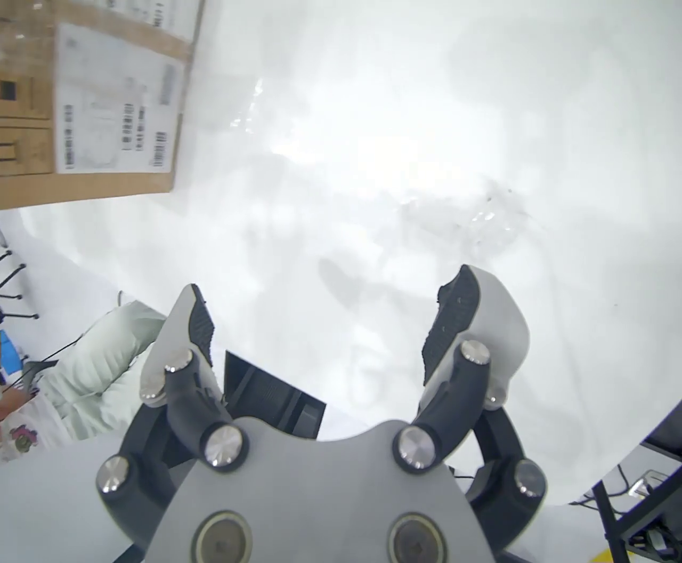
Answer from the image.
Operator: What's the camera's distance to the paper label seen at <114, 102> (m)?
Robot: It's roughly 0.172 m from the lens.
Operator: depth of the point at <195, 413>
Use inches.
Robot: It's about 2.6 in away.
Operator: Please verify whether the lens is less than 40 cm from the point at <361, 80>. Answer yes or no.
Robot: yes
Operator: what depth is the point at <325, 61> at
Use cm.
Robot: About 16.8 cm.
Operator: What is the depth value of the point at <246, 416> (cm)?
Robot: The camera is 61.7 cm from the point at <246, 416>.
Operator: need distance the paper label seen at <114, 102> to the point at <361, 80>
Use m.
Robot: I get 0.180 m.
